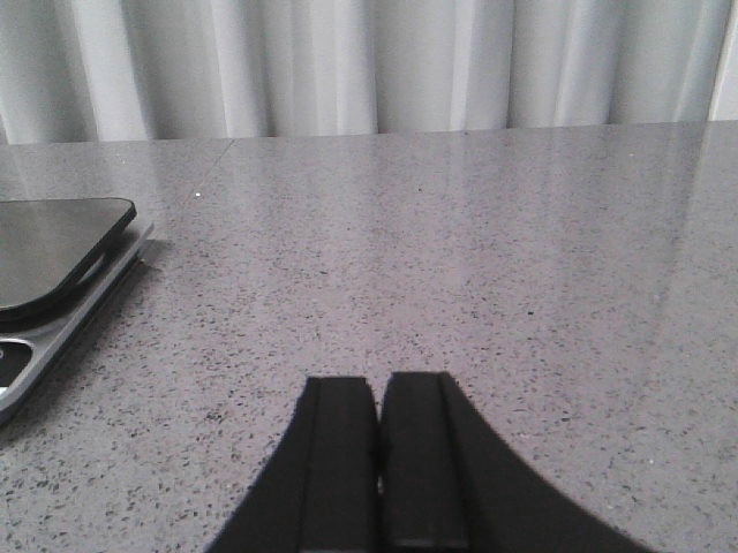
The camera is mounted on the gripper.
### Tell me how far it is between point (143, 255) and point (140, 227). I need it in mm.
26

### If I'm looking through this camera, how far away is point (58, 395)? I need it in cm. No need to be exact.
26

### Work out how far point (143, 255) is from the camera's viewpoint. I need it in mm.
389

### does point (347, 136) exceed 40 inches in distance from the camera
no

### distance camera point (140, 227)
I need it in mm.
371

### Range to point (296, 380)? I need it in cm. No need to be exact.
26

